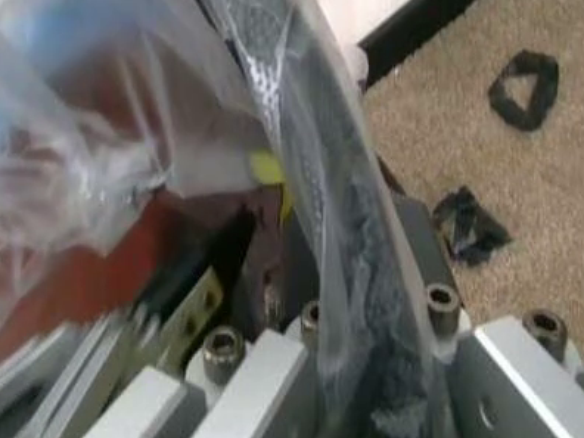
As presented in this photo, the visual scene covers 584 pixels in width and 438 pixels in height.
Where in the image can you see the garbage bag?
[18,124]

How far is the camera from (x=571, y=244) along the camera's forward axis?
1.299 feet

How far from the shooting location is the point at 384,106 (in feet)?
1.776

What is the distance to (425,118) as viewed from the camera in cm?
50.9

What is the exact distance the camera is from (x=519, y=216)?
426 millimetres

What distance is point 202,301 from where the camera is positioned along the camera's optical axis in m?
0.147

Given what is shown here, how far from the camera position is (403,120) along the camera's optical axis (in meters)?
0.523

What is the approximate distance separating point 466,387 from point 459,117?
1.441 feet

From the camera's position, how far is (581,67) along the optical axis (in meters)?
0.438

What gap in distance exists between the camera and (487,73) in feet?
1.601

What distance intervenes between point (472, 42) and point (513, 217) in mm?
163

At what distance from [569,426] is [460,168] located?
1.414 ft

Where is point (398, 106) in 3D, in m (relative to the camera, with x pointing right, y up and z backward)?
(0.120, 0.095, -0.532)

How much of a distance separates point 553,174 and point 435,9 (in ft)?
0.605

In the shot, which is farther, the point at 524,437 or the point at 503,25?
the point at 503,25

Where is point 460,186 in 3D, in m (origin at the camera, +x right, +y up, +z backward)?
(0.164, 0.024, -0.462)
